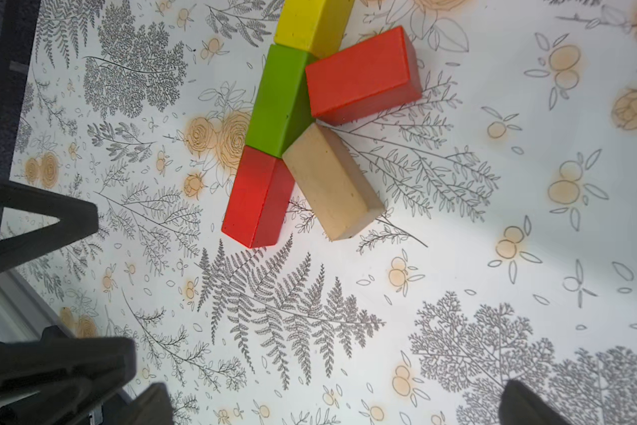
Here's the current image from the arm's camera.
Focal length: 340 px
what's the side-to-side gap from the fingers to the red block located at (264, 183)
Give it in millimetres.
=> left 44 millimetres
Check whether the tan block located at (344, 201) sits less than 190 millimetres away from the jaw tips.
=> yes
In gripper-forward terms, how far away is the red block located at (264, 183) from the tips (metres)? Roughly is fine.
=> 0.14 metres
